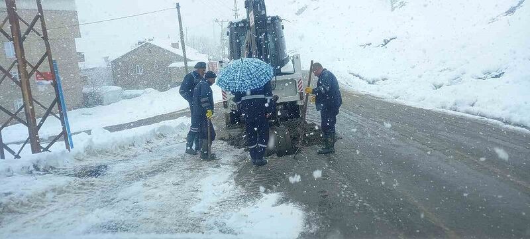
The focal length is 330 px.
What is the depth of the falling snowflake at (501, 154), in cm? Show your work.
Edge pixels: (494, 147), (507, 160)
True size ≈ 32.3 cm
Size in pixels = √((507 - 494)² + (160 - 147)²) = 18 px
Distance = focal length × true size / size in pixels = 330 × 32.3 / 18 = 592.2 cm
